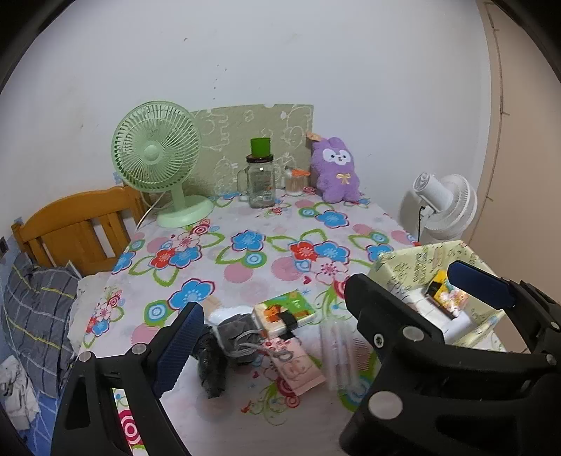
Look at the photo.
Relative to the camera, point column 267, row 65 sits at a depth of 47.4 centimeters.
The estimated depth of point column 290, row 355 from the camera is 24.0 centimeters.
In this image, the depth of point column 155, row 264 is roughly 39.5 centimeters.
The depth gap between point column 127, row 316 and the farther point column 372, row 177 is 47.5 centimeters.
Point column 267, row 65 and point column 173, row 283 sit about 63.3 centimeters from each other.
